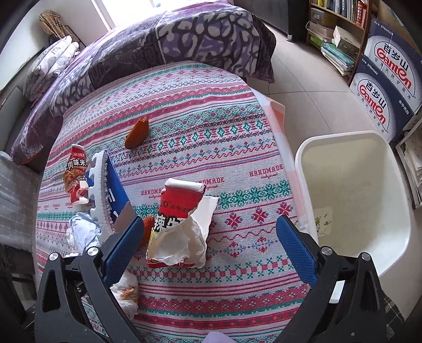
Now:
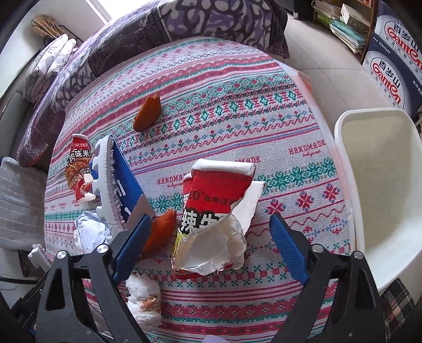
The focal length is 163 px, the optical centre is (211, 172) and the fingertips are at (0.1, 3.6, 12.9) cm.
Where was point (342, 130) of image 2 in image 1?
[303, 155]
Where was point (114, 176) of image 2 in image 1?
[106, 185]
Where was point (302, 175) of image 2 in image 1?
[259, 194]
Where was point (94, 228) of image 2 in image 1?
[87, 226]
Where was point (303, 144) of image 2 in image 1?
[262, 168]
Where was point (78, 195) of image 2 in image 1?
[73, 198]
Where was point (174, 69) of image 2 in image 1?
[163, 94]
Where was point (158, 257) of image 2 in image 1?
[137, 255]
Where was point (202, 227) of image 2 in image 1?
[168, 227]
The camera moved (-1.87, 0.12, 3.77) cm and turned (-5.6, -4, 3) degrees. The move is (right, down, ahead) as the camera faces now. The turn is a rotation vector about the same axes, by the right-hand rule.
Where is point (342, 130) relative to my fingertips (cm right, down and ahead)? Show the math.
In image 1: (303, 155)
Lens distortion: too large to triangulate
Depth by eye ≈ 13.5 cm
Right of the camera ≈ 14.9 cm
Down from the camera ≈ -4.7 cm
Offset = (right, down, depth) − fingertips = (14.9, -4.7, 13.5) − (0.1, 3.6, 12.9) = (14.8, -8.3, 0.6) cm
Is that point where the fingertips would close? no
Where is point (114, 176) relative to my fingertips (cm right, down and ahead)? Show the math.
In image 1: (106, 185)
Lens distortion: too large to triangulate
Depth by eye ≈ 14.8 cm
Right of the camera ≈ -10.1 cm
Down from the camera ≈ 0.4 cm
Offset = (right, down, depth) − fingertips = (-10.1, 0.4, 14.8) − (0.1, 3.6, 12.9) = (-10.2, -3.2, 1.9) cm
Is that point where the fingertips would close? no
